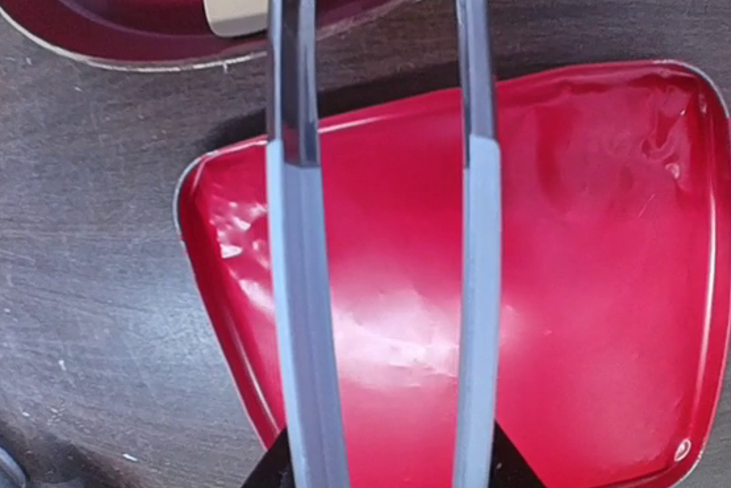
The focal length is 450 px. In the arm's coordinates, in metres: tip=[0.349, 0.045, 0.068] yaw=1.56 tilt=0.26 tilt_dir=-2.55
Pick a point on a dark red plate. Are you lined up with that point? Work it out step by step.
Dark red plate: pixel (619, 169)
Spot straight below the gripper: (416, 313)
Offset right in the image ≈ 0.065 m
Offset up in the image ≈ 0.051 m
Image right, in the arm's axes = (cos(yaw), sin(yaw)) = (cos(1.56), sin(1.56)) = (0.011, 1.000)
Image up, in the arm's axes = (-sin(yaw), cos(yaw)) = (-1.000, 0.011)
Move = offset right * image right + offset up * image up = 0.065 * (0.011, 1.000) + 0.051 * (-1.000, 0.011) = (-0.050, 0.066) m
New position = tip + move = (0.349, 0.045) + (-0.050, 0.066) = (0.299, 0.111) m
Distance to move = sqrt((-0.050)^2 + 0.066^2) = 0.083 m
Lined up (within 0.02 m)? 0.083 >= 0.02, so no
